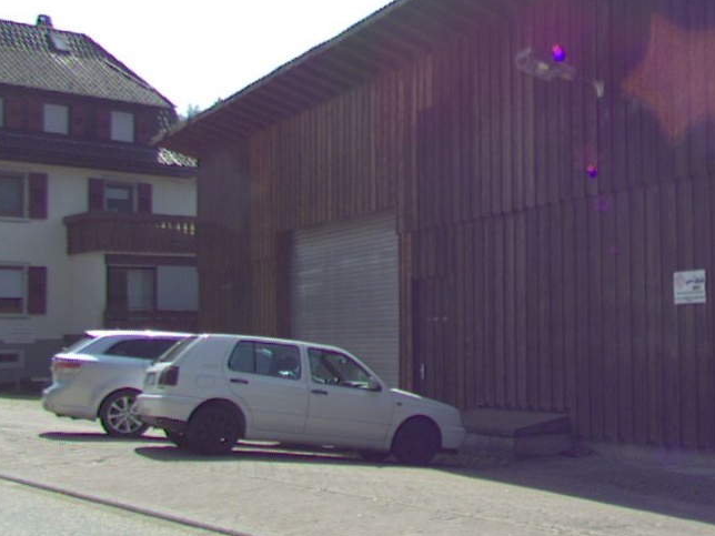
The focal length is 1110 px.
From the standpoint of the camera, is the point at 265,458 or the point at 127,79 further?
the point at 127,79

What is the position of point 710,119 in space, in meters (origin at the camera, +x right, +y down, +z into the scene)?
(4.18, -1.74, 12.74)

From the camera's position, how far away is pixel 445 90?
61.6 ft

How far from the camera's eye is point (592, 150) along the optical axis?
14.9 m

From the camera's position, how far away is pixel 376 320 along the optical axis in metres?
22.0

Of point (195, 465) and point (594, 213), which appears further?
point (594, 213)

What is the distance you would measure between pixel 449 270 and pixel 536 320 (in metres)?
2.93

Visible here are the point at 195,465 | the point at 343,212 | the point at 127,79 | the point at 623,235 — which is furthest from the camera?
the point at 127,79

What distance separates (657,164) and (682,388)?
9.12 ft

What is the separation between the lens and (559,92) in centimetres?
1577

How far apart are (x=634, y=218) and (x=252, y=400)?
17.2ft

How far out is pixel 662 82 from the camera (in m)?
13.5

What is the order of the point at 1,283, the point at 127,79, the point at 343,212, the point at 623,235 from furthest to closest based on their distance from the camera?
1. the point at 127,79
2. the point at 1,283
3. the point at 343,212
4. the point at 623,235

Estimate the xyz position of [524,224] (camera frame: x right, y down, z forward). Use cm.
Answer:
(249, -63, 1654)

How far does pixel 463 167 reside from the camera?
18224 millimetres

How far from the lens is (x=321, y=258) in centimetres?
2467

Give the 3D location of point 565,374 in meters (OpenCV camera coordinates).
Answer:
(2.93, 1.48, 15.49)

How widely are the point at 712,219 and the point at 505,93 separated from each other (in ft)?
16.9

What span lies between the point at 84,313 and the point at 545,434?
25808 mm

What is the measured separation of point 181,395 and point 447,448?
3.34 m

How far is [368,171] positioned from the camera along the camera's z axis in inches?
850

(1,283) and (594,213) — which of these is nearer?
(594,213)

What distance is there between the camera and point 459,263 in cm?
1839
